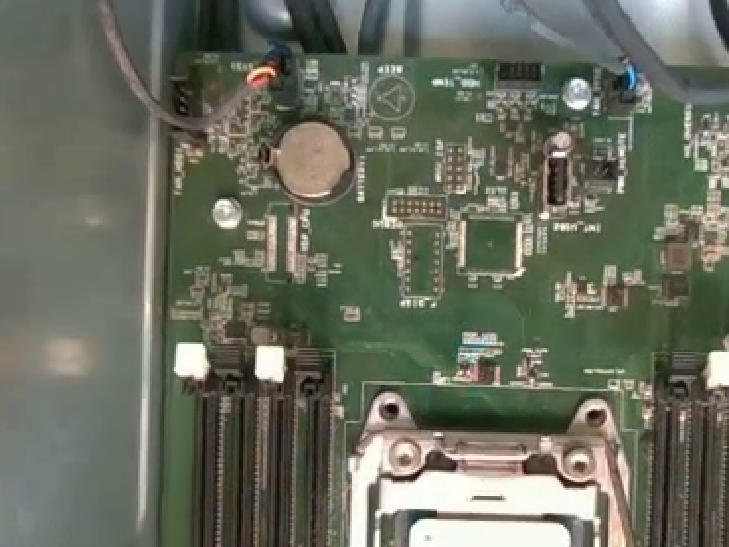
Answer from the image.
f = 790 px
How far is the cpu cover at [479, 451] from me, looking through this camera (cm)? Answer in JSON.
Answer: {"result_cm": 20.2}
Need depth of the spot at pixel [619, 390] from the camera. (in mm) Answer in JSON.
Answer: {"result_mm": 205}
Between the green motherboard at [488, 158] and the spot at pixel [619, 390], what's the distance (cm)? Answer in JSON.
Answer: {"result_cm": 7.2}
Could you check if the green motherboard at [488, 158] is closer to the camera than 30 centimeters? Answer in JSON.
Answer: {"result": true}
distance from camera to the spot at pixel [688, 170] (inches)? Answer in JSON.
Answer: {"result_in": 8.2}
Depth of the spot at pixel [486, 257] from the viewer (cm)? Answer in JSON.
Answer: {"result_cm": 21.3}
